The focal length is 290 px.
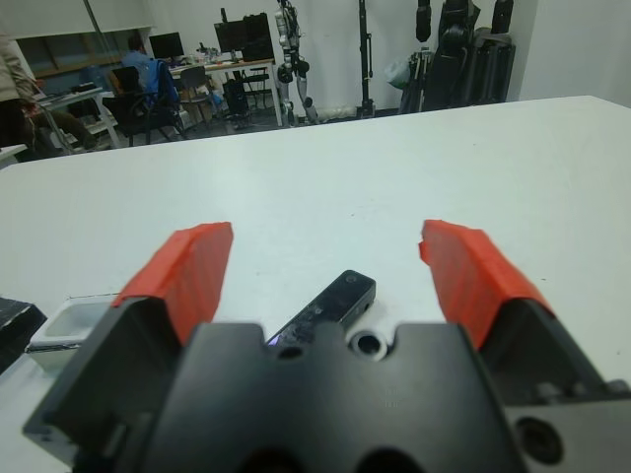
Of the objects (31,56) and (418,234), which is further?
(31,56)

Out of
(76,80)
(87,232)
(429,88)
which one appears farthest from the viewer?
(76,80)

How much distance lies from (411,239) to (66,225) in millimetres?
434

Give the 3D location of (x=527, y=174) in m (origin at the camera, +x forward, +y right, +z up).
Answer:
(0.358, 0.248, 0.098)

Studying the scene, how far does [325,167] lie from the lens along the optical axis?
1.471 feet

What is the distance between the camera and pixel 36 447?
0.501 feet

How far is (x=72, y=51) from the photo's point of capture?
307.5cm

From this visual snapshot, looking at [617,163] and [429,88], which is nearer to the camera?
[617,163]

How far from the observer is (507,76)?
224.1 centimetres

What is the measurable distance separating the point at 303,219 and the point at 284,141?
323 millimetres

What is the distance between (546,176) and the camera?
0.348m

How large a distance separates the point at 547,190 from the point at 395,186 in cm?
16.4

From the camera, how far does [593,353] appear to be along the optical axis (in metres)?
0.168

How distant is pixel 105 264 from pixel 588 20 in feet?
8.988

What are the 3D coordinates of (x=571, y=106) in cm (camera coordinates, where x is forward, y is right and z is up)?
(57.5, 49.1, 29.5)

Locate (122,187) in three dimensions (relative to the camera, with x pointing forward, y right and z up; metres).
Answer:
(0.470, -0.325, 0.108)

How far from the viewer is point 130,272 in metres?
0.280

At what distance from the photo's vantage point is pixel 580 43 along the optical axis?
1.796 meters

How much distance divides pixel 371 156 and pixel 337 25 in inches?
115.81

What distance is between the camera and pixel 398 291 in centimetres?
22.3

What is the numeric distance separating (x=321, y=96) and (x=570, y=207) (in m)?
3.155

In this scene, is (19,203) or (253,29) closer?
(19,203)

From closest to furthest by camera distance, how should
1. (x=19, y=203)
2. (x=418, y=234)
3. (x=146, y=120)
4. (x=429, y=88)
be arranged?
1. (x=418, y=234)
2. (x=19, y=203)
3. (x=429, y=88)
4. (x=146, y=120)
